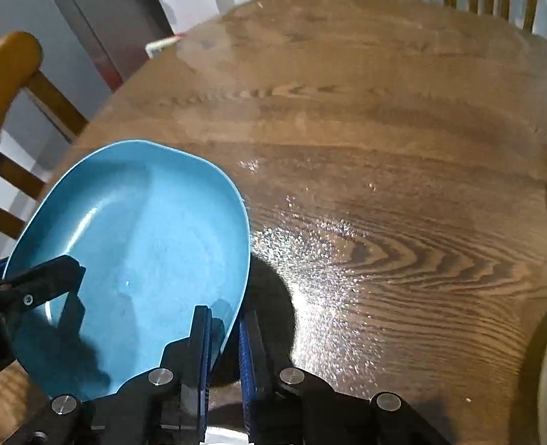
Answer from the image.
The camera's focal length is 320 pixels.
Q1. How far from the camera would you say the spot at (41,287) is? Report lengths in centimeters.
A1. around 11.2 cm

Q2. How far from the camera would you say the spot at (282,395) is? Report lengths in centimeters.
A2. around 7.4 cm

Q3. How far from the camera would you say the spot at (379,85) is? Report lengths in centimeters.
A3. around 26.0 cm

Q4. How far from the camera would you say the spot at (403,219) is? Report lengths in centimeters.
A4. around 19.4 cm

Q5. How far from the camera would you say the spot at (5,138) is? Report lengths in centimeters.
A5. around 112.5 cm

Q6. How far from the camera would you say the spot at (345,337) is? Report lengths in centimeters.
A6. around 16.4 cm

